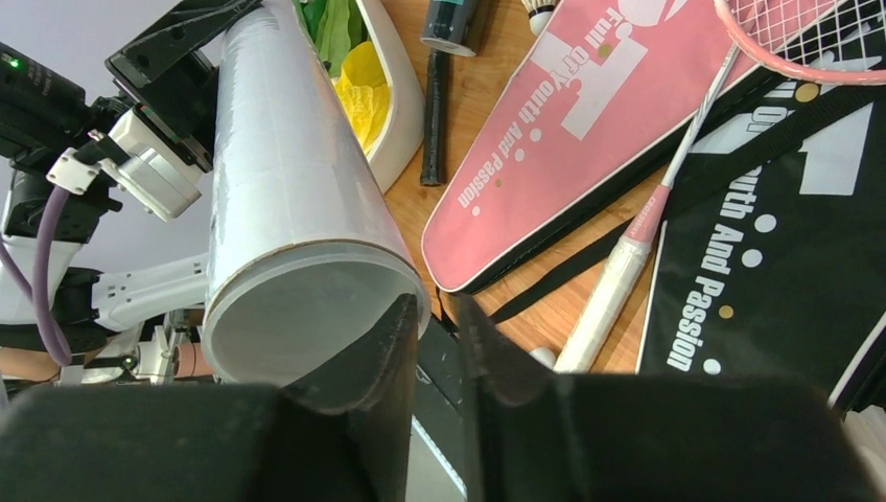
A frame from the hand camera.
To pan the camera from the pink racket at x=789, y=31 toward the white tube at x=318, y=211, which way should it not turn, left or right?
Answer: right
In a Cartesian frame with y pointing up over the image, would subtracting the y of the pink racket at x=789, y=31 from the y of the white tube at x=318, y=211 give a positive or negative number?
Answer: negative
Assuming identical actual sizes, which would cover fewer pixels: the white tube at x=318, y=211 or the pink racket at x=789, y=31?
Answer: the pink racket
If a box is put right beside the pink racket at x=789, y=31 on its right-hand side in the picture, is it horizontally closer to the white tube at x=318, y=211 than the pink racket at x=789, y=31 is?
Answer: no
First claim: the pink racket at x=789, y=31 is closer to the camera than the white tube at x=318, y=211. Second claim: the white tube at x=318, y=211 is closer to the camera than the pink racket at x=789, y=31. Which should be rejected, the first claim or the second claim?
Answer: the first claim
